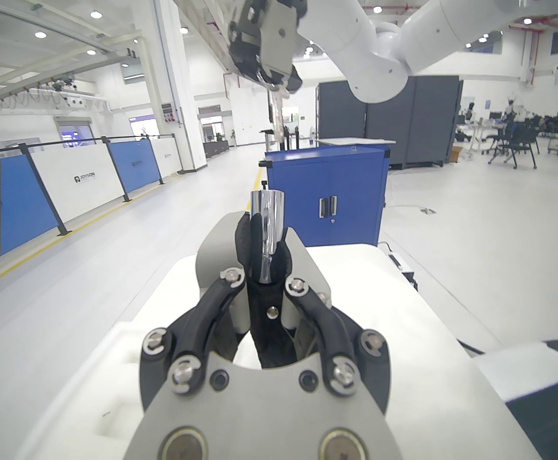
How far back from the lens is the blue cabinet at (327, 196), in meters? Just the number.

1.123

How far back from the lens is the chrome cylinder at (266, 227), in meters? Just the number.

0.113

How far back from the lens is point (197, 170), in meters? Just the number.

6.296

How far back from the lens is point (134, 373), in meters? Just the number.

0.296

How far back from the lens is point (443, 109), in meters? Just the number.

3.486

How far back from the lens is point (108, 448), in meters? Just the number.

0.208

